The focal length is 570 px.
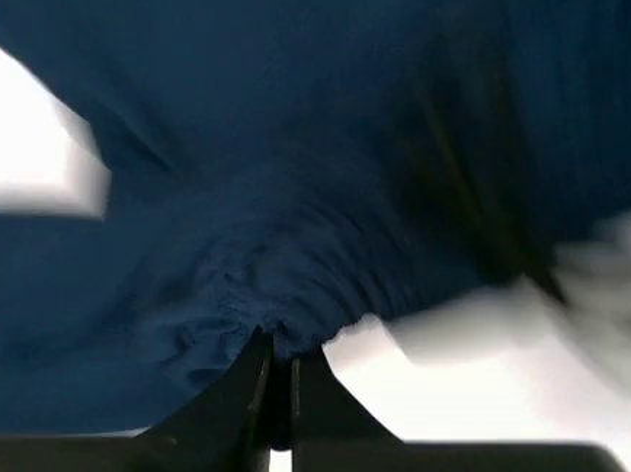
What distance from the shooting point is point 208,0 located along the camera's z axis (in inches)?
12.47

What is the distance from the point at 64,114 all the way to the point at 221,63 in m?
0.141

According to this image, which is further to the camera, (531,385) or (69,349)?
(69,349)

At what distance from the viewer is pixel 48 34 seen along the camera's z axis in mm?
371

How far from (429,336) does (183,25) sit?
22.2 cm

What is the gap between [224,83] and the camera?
1.061 ft

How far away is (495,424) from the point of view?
30.8cm

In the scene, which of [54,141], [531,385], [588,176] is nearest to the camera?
[588,176]

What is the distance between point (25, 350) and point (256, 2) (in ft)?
0.833

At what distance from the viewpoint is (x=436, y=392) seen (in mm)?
319

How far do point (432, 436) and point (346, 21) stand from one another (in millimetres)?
234

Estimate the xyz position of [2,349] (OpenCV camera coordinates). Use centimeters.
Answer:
(-20.3, 7.4, 36.1)

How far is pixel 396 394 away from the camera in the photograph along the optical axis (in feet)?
1.089

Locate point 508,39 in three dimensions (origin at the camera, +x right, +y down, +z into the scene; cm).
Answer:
(8.6, -8.7, 26.0)

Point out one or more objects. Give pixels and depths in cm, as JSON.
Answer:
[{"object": "shorts", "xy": [326, 135], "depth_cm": 30.0}]

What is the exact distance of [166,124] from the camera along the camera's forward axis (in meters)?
0.344

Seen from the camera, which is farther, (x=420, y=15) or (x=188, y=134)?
(x=188, y=134)

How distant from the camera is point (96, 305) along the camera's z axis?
13.61 inches
